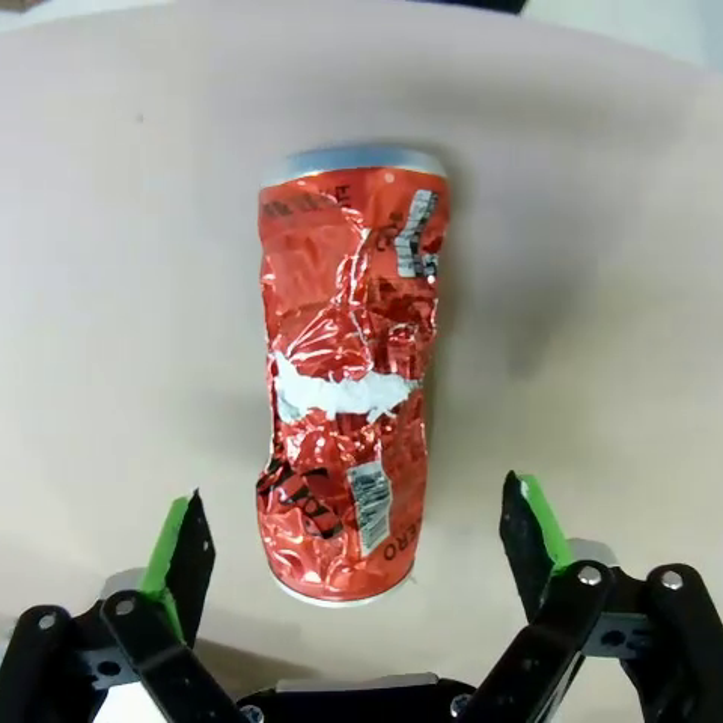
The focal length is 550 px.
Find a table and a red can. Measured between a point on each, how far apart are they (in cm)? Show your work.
Table: pixel (33, 271), depth ≈ 19.7 cm
Red can: pixel (347, 430), depth ≈ 14.5 cm
Offset across the image ≈ 13.9 cm
Depth offset = 19.7 − 14.5 = 5.2 cm
Distance = √(offset across the image² + depth offset²) = √(13.9² + 5.2²) = 14.8 cm
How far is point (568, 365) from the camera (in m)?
0.161
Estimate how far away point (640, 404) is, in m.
0.157
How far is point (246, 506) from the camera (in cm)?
20.2
